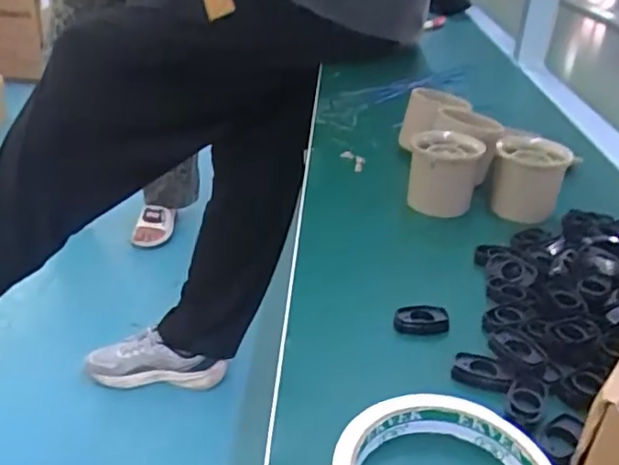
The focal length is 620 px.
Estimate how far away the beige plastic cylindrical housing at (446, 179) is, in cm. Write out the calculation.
Opposite edges: (446, 130), (446, 218)
True span ~ 7.1 cm
Apparent span = 218 - 130 = 88 px
Distance from the camera = focal length * true span / apparent span = 620 * 7.1 / 88 = 50.0 cm
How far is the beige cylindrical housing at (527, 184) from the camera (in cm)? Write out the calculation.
Opposite edges: (532, 137), (532, 224)
True span ~ 6.9 cm
Apparent span = 224 - 137 = 87 px
Distance from the camera = focal length * true span / apparent span = 620 * 6.9 / 87 = 49.2 cm
